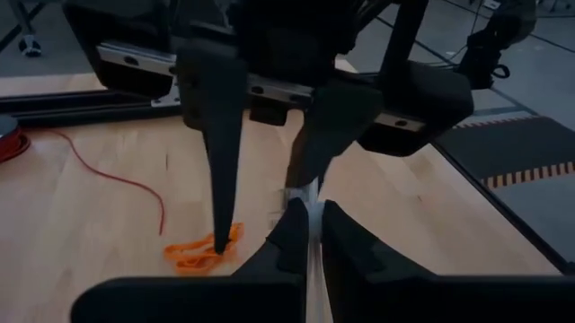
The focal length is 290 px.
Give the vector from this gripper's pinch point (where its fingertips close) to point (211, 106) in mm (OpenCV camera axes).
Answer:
(-42, -43, 9)

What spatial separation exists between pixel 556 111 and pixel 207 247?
2846 millimetres

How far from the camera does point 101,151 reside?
0.409m

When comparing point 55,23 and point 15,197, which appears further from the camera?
point 55,23

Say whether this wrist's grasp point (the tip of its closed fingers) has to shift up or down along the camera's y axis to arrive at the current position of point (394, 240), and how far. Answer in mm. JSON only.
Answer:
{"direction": "down", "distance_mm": 69}

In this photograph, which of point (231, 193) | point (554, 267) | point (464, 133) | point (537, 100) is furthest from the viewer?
point (537, 100)

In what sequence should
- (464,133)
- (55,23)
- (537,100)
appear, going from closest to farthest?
(464,133) → (537,100) → (55,23)

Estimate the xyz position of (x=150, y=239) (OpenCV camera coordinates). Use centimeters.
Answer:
(-15.1, 8.2, 31.4)

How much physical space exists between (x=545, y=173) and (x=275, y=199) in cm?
188.4

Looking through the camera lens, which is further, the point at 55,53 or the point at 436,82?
the point at 55,53

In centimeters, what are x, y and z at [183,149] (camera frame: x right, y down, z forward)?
(-15.5, -2.2, 42.6)

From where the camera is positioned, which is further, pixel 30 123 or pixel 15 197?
pixel 30 123

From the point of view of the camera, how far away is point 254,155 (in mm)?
429

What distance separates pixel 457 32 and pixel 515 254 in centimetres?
366.0

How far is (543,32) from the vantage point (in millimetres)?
3666

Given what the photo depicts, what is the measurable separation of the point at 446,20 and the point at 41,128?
421.0 cm

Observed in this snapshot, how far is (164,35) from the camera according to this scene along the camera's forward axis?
13.5cm

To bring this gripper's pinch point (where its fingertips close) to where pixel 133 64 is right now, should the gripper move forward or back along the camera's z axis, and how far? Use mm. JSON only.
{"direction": "forward", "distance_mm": 30}

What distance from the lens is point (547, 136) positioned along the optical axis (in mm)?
1874

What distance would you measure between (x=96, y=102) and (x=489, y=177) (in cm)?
174.4

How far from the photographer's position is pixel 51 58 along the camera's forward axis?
2.100m

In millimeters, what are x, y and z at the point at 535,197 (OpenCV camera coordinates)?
(1252, 172, 1466)

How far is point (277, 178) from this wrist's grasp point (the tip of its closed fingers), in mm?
289

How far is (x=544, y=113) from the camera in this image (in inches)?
84.18

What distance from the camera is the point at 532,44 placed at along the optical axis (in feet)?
10.893

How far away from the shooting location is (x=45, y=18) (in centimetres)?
262.4

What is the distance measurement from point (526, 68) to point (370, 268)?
3637 mm
